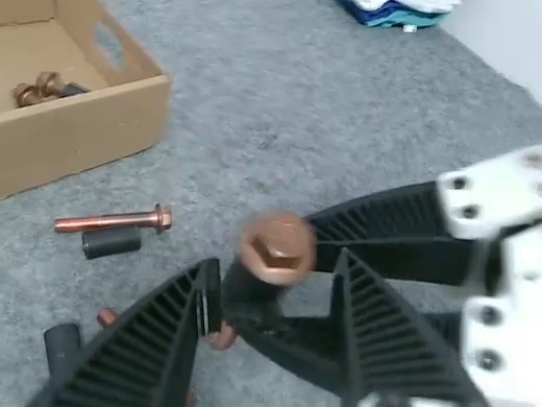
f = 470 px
Query: depth of the black sleeve seen at 253,295
A: 13.3 in
B: 5.3 in
C: 3.4 in
D: 8.4 in
Result: B
Query: Give me the range from the camera to the spot at pixel 47,320.
A: 6.1 in
B: 10.4 in
Result: B
Query: i need the depth for the spot at pixel 109,153
A: 28.6 in
B: 6.2 in
C: 13.3 in
D: 2.9 in
Result: C
Query: Let me know the depth of the spot at pixel 235,362.
A: 3.4 in
B: 1.9 in
C: 6.2 in
D: 11.2 in
Result: D
Query: Which is nearer in depth, the spot at pixel 294,113 or the spot at pixel 475,354?
A: the spot at pixel 294,113
B: the spot at pixel 475,354
Result: B
Query: How far does the spot at pixel 77,41 lie from the point of view of this shot?
A: 8.4 in
B: 16.2 in
C: 30.9 in
Result: B
